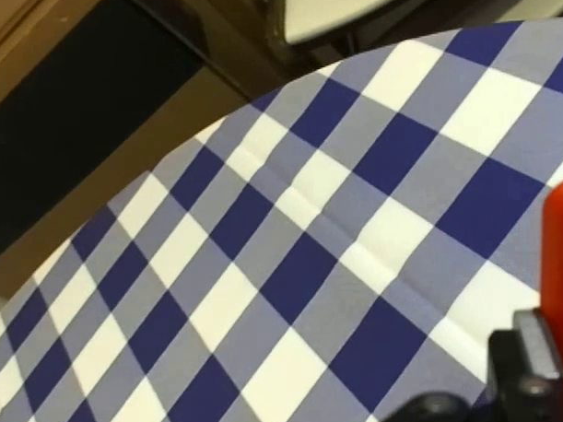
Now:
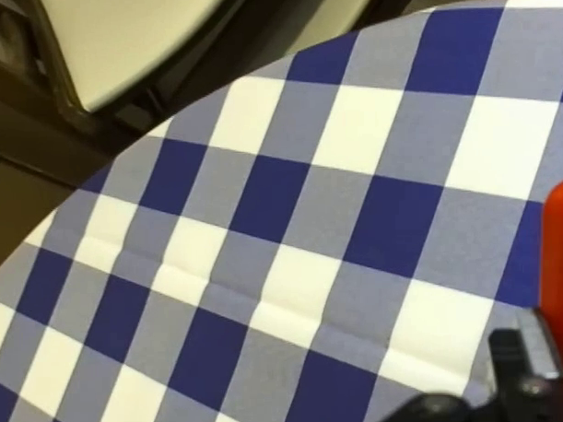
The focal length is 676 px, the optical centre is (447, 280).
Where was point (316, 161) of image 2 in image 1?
[444, 131]
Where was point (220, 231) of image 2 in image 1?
[344, 171]
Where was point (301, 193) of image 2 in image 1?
[422, 156]
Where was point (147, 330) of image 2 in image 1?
[258, 241]
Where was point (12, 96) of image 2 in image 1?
[234, 14]
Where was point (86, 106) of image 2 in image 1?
[288, 38]
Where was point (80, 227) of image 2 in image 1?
[239, 136]
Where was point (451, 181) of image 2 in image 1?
[553, 181]
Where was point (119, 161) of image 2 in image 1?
[287, 88]
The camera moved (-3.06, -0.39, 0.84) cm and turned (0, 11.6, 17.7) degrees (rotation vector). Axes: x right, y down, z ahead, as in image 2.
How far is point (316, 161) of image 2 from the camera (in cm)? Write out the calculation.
In image 1: (444, 131)
Lens distortion: small
Without the rotation = (444, 131) rotated by (0, -11.6, -17.7) degrees = (260, 156)
Disparity in x = 260 - 316 = -56 px
Pixels from centre = 260 - 447 = -187 px
Depth = (focal length · move right - pixels from centre · move ahead) / disparity = (676 · (-3.06) - (-187) · 0.84) / (-56) = (-2068.56 - (-157.08)) / (-56) = -1911.48 / (-56) = 34.1 cm
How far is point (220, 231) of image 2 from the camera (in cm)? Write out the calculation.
In image 1: (344, 171)
Lens distortion: small
Without the rotation = (344, 171) rotated by (0, -11.6, -17.7) degrees = (169, 225)
Disparity in x = 169 - 220 = -51 px
Pixels from centre = 169 - 447 = -278 px
Depth = (focal length · move right - pixels from centre · move ahead) / disparity = (676 · (-3.06) - (-278) · 0.84) / (-51) = (-2068.56 - (-233.52)) / (-51) = -1835.04 / (-51) = 36.0 cm
